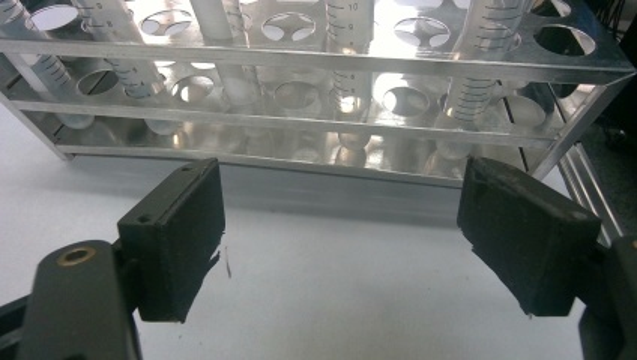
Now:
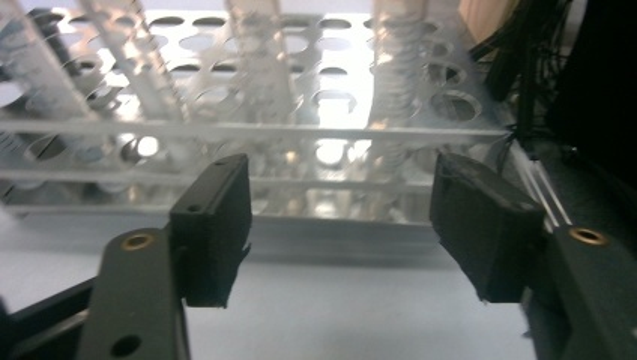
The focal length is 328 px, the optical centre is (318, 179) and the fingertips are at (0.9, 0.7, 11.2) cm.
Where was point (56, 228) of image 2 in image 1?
[103, 171]
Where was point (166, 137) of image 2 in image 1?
[222, 67]
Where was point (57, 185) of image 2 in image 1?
[105, 125]
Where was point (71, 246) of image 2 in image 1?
[118, 190]
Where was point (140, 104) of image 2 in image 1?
[199, 28]
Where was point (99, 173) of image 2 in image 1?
[150, 110]
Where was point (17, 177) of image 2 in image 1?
[66, 113]
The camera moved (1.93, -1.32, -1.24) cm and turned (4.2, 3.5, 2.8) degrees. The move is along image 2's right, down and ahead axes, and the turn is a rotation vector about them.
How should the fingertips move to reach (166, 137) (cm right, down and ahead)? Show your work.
Same point in image 1: (222, 67)
Lens distortion: small
With the camera's turn undone = (222, 67) rotated by (-4.2, -3.5, -2.8) degrees = (197, 97)
Parallax in y = 97 - 137 = -40 px
Pixels from centre = 97 - 179 = -82 px
Depth = (focal length × move down - pixels from centre × move ahead) / parallax = (328 × (-1.32) - (-82) × (-1.24)) / (-40) = (-432.96 - 101.68) / (-40) = -534.64 / (-40) = 13.4 cm
Right of the camera = (x - centre x) × depth / focal length = (166 - 318) × 13.4 / 328 = -6.2 cm
Down from the camera = (y - centre y) × depth / focal length = (137 - 179) × 13.4 / 328 = -1.7 cm
Offset = (right, down, depth) - fingertips = (-6.2, -1.7, 13.4) - (0.9, 0.7, 11.2) = (-7.1, -2.4, 2.2) cm
Would the fingertips close on that exact spot? no
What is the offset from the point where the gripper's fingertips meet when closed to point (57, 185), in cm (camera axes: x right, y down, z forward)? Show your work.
Same point in image 1: (105, 125)
Lens distortion: small
With the camera's turn undone = (105, 125) rotated by (-4.2, -3.5, -2.8) degrees = (75, 159)
Parallax in y = 159 - 185 = -26 px
Pixels from centre = 159 - 179 = -20 px
Depth = (focal length × move down - pixels from centre × move ahead) / parallax = (328 × (-1.32) - (-20) × (-1.24)) / (-26) = (-432.96 - 24.8) / (-26) = -457.76 / (-26) = 17.6 cm
Right of the camera = (x - centre x) × depth / focal length = (57 - 318) × 17.6 / 328 = -14.0 cm
Down from the camera = (y - centre y) × depth / focal length = (185 - 179) × 17.6 / 328 = 0.3 cm
Offset = (right, down, depth) - fingertips = (-14.0, 0.3, 17.6) - (0.9, 0.7, 11.2) = (-14.9, -0.4, 6.4) cm
Would the fingertips close on that exact spot? no
